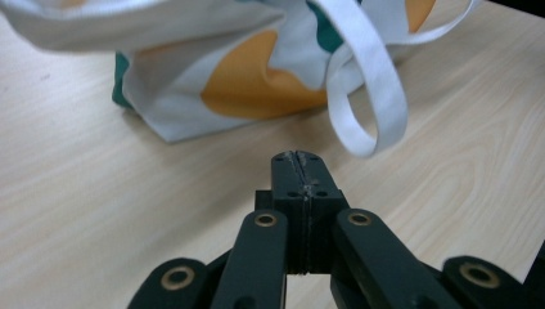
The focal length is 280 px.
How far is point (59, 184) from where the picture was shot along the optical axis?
0.20 m

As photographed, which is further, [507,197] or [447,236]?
[507,197]

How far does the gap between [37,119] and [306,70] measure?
22.9 cm

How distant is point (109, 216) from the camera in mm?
181

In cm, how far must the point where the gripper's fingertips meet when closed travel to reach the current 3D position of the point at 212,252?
9.0

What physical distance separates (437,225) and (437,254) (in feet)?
0.07

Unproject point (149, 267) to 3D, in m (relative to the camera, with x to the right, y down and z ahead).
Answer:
(-0.072, 0.066, 0.163)

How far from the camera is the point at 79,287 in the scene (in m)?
0.15

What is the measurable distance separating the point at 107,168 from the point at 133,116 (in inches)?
2.27

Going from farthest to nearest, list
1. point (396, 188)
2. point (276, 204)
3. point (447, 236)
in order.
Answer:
1. point (396, 188)
2. point (447, 236)
3. point (276, 204)

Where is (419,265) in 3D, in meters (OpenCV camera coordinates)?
(0.029, 0.022, 0.055)

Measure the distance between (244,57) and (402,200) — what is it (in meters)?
0.15

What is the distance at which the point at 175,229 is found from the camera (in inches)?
7.02

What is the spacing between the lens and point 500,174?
8.80 inches

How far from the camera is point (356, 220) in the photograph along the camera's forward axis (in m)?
0.07

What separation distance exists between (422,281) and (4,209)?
0.24 meters

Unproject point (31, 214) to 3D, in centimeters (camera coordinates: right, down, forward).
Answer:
(-15.6, 3.9, 17.9)

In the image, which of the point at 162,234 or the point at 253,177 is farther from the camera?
the point at 253,177

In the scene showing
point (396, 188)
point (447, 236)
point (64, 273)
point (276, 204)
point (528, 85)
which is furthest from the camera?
point (528, 85)

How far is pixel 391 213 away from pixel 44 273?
0.22 m

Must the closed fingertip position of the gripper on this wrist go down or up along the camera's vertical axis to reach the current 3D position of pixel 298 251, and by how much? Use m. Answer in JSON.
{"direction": "down", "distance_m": 0.021}

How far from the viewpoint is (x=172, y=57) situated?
0.18 m

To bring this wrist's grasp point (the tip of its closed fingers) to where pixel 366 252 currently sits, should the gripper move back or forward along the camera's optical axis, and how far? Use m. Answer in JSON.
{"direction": "back", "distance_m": 0.054}

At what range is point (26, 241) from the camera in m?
0.17

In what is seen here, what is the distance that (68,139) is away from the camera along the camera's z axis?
0.731ft

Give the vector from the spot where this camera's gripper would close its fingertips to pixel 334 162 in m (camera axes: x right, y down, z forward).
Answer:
(0.040, -0.001, 0.108)

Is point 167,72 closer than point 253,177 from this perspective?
Yes
